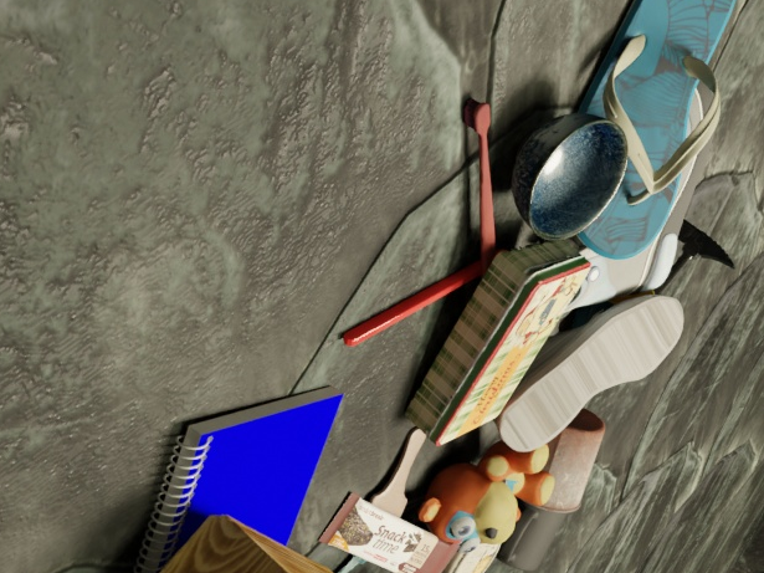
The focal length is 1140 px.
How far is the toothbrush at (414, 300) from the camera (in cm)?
97.9
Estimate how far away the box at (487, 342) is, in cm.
105.2
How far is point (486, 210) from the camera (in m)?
0.935
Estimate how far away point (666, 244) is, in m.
1.058
